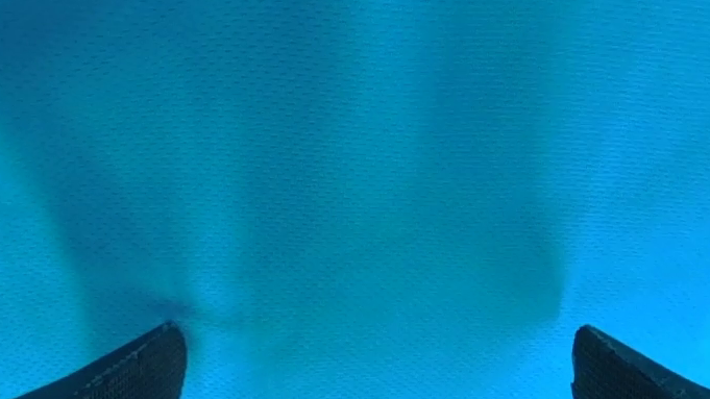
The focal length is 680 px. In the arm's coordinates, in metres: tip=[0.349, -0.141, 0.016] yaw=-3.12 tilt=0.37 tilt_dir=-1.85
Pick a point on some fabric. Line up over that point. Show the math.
Fabric: pixel (376, 121)
Spot straight below the gripper: (372, 320)
Offset right in the picture: about 0.001 m
Offset up in the picture: about 0.048 m
Picture right, in the arm's axes = (cos(yaw), sin(yaw)) = (cos(-3.12), sin(-3.12)) = (-1.000, -0.022)
Picture up, in the arm's axes = (-sin(yaw), cos(yaw)) = (0.022, -1.000)
Move = offset right * picture right + offset up * picture up = 0.001 * (-1.000, -0.022) + 0.048 * (0.022, -1.000) = (0.000, -0.048) m
Goal = tip + move = (0.349, -0.141) + (0.000, -0.048) = (0.349, -0.189) m
Distance to move = sqrt(0.000^2 + (-0.048)^2) = 0.048 m
Lined up to begin with (within 0.02 m)? 0.048 >= 0.02, so no
